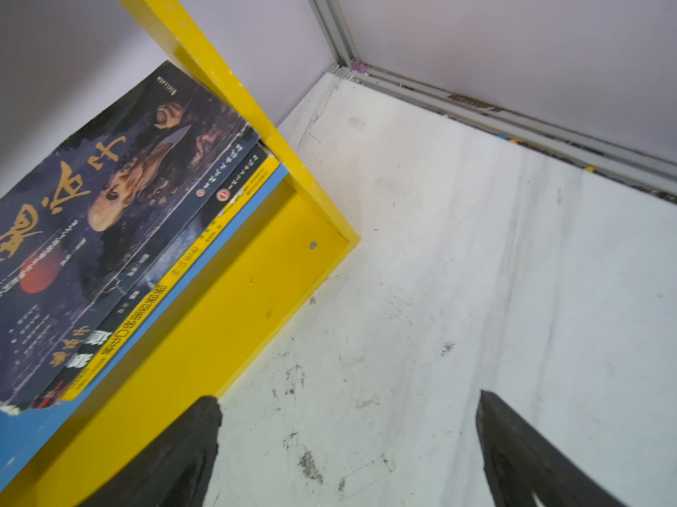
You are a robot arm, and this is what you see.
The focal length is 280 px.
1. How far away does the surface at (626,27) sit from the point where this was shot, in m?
0.205m
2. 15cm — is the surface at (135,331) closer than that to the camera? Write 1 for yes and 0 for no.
0
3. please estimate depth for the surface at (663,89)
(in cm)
21.5cm
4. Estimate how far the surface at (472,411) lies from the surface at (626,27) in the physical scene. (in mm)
296mm
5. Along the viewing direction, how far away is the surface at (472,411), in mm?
221mm
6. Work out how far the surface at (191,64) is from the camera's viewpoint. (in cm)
16.8cm
